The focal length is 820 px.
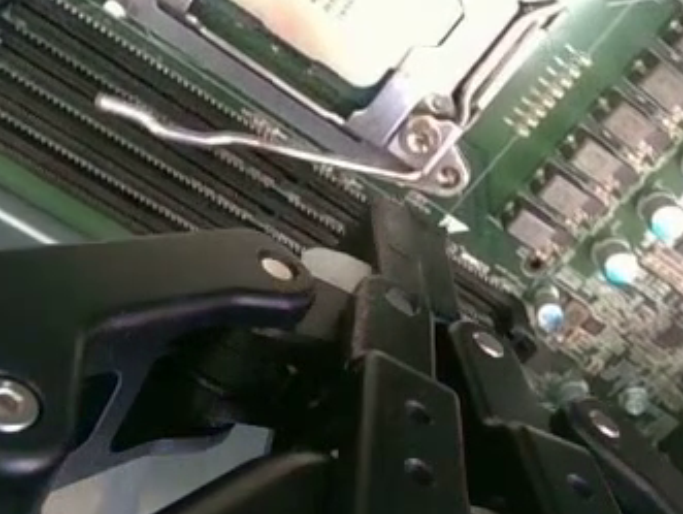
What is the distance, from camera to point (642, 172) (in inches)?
7.49

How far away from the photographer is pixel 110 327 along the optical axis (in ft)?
0.286

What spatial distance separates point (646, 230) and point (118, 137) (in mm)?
127

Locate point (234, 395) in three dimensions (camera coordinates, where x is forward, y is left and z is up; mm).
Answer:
(110, 15, -19)

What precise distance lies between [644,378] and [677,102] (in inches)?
3.19

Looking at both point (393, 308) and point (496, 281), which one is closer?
point (393, 308)

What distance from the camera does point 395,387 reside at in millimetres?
96

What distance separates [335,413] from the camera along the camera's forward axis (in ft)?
0.319

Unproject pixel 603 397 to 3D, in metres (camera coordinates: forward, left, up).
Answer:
(0.224, -0.072, -0.039)

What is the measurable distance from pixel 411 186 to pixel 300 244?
0.031 metres

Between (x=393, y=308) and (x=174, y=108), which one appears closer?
(x=393, y=308)

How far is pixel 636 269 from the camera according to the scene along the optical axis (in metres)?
0.194

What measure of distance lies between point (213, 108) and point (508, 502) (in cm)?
11.9

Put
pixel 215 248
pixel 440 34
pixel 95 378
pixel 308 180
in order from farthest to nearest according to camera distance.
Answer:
pixel 308 180 > pixel 440 34 > pixel 215 248 > pixel 95 378

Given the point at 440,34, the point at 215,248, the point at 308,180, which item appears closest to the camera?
the point at 215,248

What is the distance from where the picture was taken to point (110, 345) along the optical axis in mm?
88

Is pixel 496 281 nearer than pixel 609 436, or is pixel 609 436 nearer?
pixel 609 436

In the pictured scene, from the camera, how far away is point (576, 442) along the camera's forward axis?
0.113m

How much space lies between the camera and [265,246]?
0.383 feet

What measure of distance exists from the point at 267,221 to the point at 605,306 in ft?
0.292

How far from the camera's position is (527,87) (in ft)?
0.594

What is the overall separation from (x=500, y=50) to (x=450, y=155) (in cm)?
2.6

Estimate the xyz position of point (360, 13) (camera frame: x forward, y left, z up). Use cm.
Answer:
(16.7, -0.4, 4.9)
